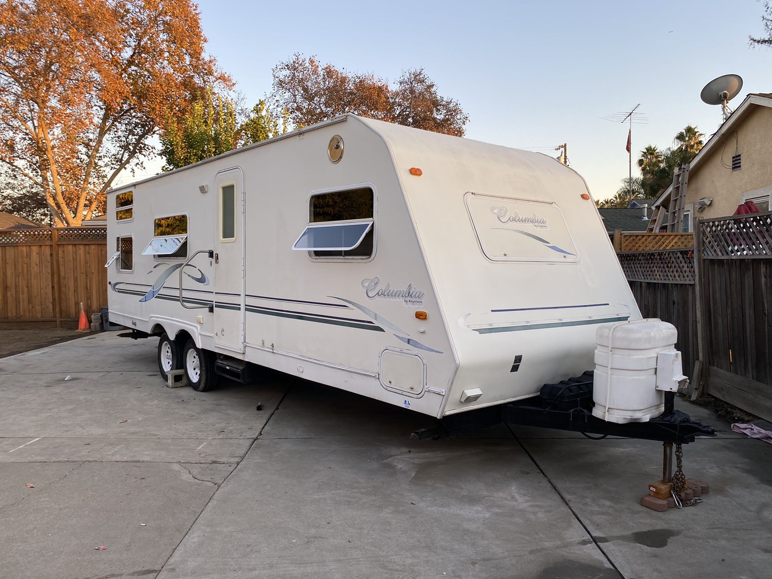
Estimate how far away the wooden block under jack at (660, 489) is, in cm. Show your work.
Opposite edges: (648, 487), (672, 487)
Physical span ~ 16.5 cm
Span in the image = 672 - 648 = 24 px
Focal length ~ 580 px
Depth = focal length * physical span / span in the image = 580 * 16.5 / 24 = 398.8 cm
